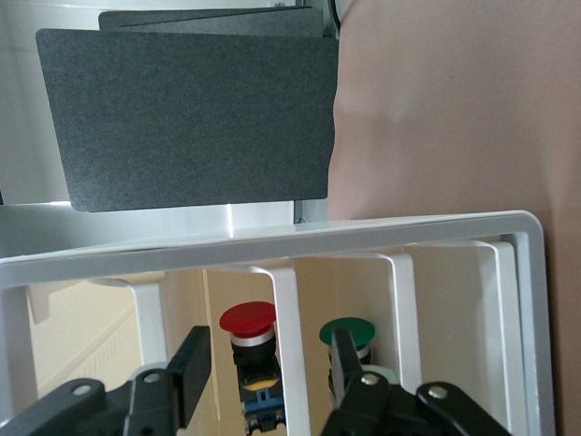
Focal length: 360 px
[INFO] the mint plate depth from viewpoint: Not in this picture.
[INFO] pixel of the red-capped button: (x=249, y=321)
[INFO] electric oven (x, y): Not visible.
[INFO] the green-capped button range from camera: 249 mm.
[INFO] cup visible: NO.
